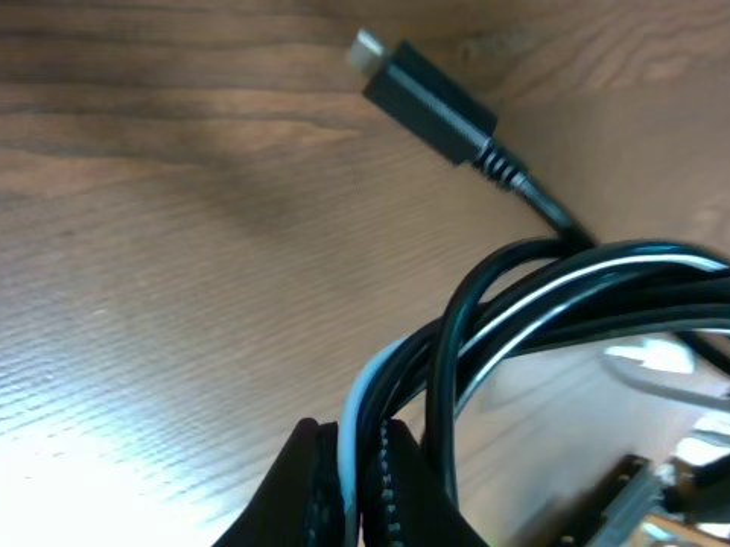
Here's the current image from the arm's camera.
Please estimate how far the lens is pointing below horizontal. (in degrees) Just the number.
52

